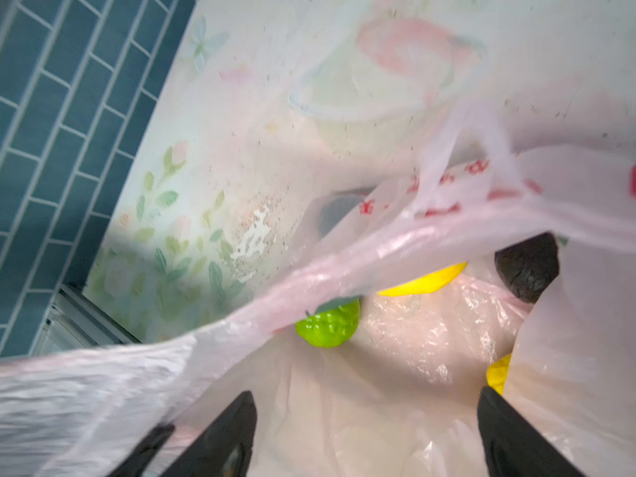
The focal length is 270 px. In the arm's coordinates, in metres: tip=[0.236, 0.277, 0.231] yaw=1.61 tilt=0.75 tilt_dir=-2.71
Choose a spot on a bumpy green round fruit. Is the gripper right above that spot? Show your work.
Bumpy green round fruit: pixel (330, 327)
Where the gripper would land: (426, 338)
Offset right in the image ≈ -0.093 m
Offset up in the image ≈ 0.012 m
Image right, in the arm's axes = (cos(yaw), sin(yaw)) = (cos(1.61), sin(1.61)) = (-0.039, 0.999)
Image up, in the arm's axes = (-sin(yaw), cos(yaw)) = (-0.999, -0.039)
Move = offset right · image right + offset up · image up = -0.093 · (-0.039, 0.999) + 0.012 · (-0.999, -0.039) = (-0.008, -0.093) m
New position = tip + move = (0.236, 0.277) + (-0.008, -0.093) = (0.228, 0.184) m
Distance to move = √((-0.008)² + (-0.093)²) = 0.093 m
Lined up (within 0.02 m)? 0.093 ≥ 0.02, so no
